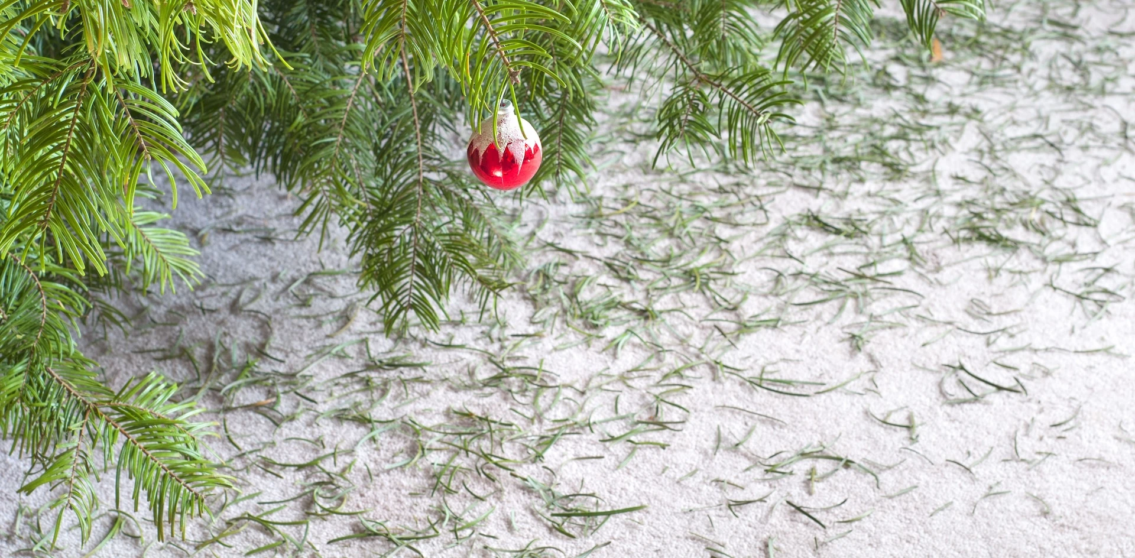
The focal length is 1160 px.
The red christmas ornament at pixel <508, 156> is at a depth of 71.0 cm.
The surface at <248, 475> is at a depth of 95.8 cm.
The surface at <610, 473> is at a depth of 97.6 cm.
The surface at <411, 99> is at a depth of 85.9 cm.
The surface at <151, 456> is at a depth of 68.2 cm.
